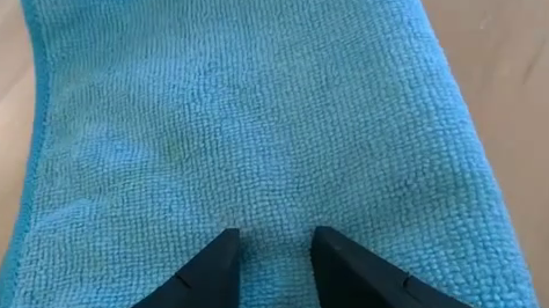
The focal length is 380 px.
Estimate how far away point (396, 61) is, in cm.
11.7
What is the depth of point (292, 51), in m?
0.134
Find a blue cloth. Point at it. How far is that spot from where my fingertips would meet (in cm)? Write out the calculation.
Where the fingertips would meet: at (275, 251), depth ≈ 11.0 cm
Blue cloth: at (251, 108), depth ≈ 13.0 cm
Forward = object depth − fingertip depth = 13.0 − 11.0 = 2.0 cm
Right of the fingertips ≈ -0.6 cm
Down from the fingertips ≈ -4.6 cm
Total distance = √(forward² + right² + down²) = √(2.0² + (-0.6)² + (-4.6)²) = 5.1 cm
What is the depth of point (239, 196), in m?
0.117
